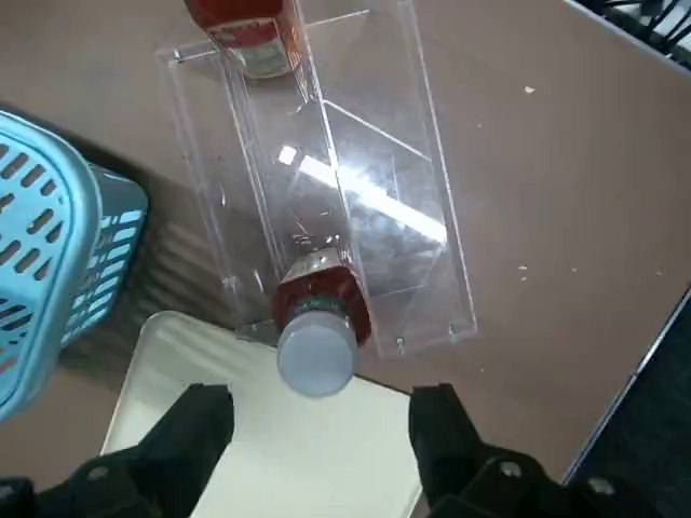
[request] dist the white cap located at (317, 344) to the orange-brown bottle located at (320, 308)?
A: 3.0 cm
B: 10.1 cm
C: 18.3 cm
D: 5.5 cm
[reply] A: 3.0 cm
[request] Determine the physical width of the white cap located at (317, 344).
A: 0.8 cm
B: 1.7 cm
C: 0.4 cm
D: 3.7 cm
[reply] D: 3.7 cm
[request] From where this photo was taken, how far away is the light-blue slotted plastic basket located at (72, 215)?
A: 205.5 cm
B: 55.2 cm
C: 106.5 cm
D: 28.6 cm
[reply] D: 28.6 cm
